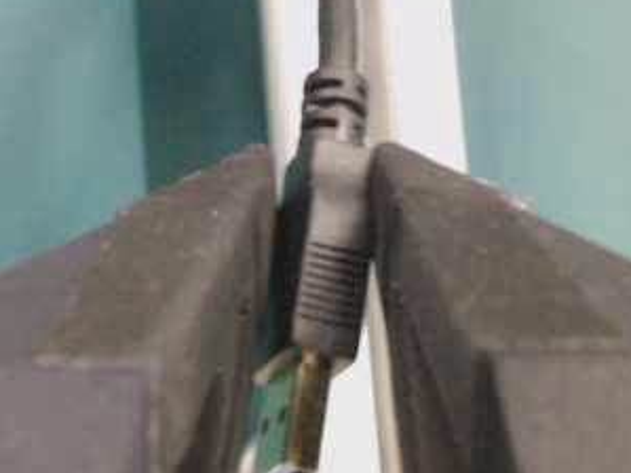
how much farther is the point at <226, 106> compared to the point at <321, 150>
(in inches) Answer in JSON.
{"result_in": 3.1}

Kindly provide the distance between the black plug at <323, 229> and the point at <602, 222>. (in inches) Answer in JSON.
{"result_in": 3.8}

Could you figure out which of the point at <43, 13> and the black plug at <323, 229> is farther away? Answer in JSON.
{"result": "point at <43, 13>"}

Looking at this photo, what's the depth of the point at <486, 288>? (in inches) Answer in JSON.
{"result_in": 3.8}

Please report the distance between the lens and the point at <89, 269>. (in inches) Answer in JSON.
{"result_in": 4.0}

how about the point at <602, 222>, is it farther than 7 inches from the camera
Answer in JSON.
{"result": true}

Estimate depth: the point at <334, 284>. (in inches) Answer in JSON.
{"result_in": 6.0}

